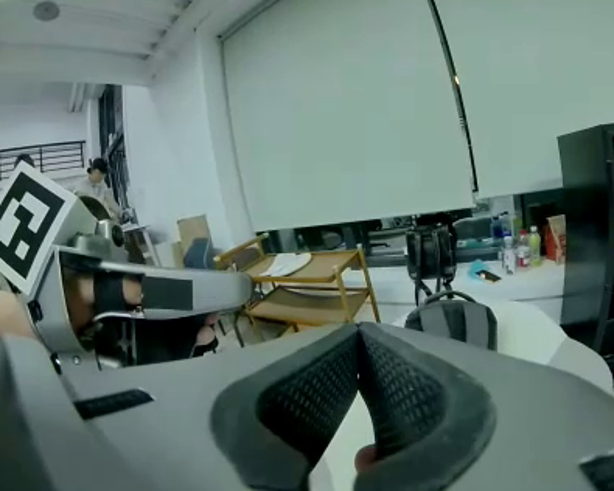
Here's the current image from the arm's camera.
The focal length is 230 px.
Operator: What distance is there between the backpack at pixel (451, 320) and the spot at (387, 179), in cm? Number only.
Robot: 89.9
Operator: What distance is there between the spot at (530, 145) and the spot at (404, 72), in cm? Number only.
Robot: 77.7
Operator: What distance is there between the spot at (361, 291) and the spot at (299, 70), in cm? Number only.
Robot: 145.4
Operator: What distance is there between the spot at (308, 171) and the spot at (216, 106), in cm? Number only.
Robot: 103.8
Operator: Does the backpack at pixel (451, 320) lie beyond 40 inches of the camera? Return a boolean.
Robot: false
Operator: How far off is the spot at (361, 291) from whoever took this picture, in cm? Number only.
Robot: 117.4
